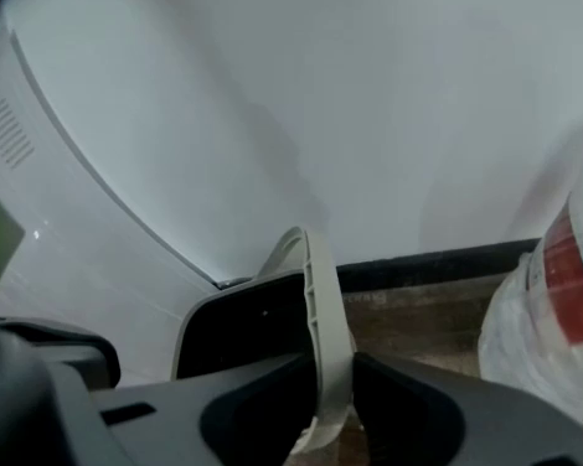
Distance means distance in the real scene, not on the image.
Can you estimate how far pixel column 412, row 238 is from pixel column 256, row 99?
26.7 centimetres
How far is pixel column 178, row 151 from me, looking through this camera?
22.2 centimetres
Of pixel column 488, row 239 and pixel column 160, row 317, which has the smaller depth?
Pixel column 488, row 239
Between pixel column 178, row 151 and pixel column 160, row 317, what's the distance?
30.6 centimetres
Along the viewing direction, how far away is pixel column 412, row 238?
24.5 centimetres
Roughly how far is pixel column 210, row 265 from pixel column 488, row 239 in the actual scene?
54.5 centimetres
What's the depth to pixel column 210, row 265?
41.3 centimetres
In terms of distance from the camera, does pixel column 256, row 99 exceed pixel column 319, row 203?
No
